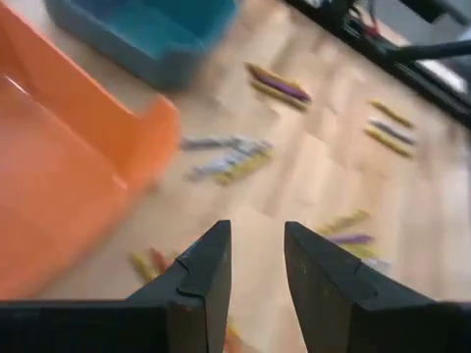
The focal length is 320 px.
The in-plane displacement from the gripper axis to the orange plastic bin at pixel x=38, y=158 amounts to 183 mm left and 24 mm down.
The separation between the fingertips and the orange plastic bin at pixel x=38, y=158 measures 255 mm.
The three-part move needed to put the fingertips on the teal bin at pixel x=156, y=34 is 109 mm left, 92 mm up and 360 mm forward.
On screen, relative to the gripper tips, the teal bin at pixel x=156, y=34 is higher.
